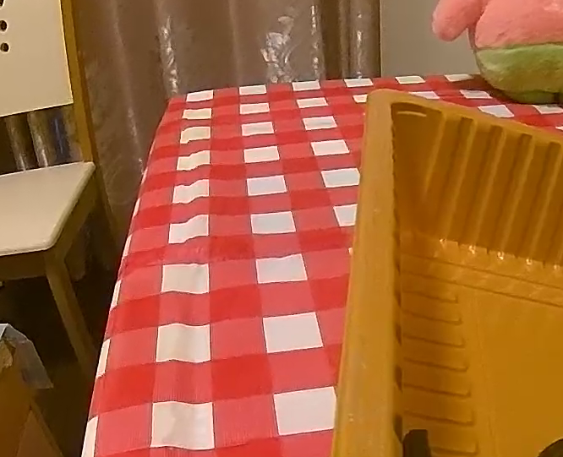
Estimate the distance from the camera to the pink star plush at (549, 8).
Looks like 509 mm.
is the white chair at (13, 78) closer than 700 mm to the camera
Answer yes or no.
no
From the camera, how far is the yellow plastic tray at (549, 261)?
That's 318 mm.
